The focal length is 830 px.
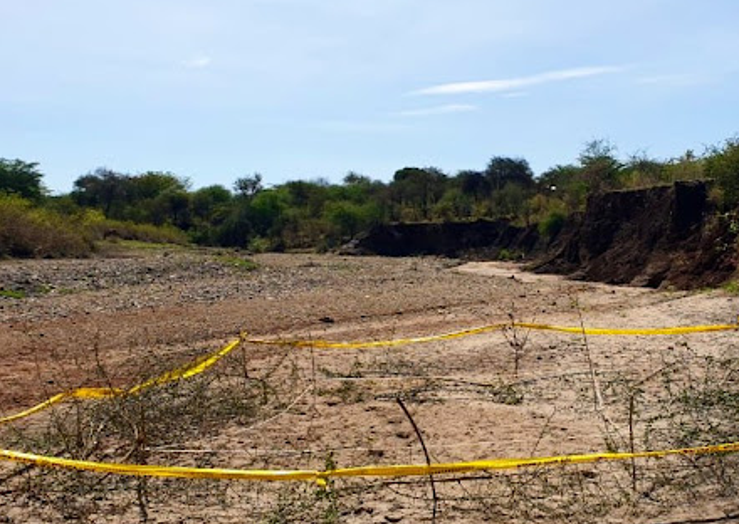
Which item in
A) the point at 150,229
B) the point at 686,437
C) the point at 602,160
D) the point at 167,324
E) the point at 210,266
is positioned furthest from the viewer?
the point at 150,229

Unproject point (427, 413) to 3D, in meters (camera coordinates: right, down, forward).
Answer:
(0.56, 1.46, 7.89)

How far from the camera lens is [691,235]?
2418 cm

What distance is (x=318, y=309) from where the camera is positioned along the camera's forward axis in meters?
18.8

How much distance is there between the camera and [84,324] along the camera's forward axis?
52.9ft

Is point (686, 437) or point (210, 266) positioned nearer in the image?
point (686, 437)

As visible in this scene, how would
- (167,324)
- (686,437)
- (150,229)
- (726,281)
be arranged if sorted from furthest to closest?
(150,229) → (726,281) → (167,324) → (686,437)

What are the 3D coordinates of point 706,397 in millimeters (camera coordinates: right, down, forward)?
(3312, 1322, 7825)

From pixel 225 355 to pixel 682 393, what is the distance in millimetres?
6015

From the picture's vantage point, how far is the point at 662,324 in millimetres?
13465

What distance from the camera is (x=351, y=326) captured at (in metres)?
15.7

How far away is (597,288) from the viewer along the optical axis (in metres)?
24.0

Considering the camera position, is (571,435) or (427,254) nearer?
(571,435)

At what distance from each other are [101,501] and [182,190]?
7604 centimetres

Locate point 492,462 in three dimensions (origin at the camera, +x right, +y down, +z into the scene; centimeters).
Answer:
(85, 139, 564)

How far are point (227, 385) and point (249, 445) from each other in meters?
2.43

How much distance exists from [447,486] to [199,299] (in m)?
16.2

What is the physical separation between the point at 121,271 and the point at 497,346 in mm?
19782

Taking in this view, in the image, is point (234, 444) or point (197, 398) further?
point (197, 398)

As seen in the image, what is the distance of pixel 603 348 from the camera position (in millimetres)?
10989

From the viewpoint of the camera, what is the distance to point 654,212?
86.2 feet

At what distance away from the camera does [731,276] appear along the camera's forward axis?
2017cm

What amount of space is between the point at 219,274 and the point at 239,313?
1207cm
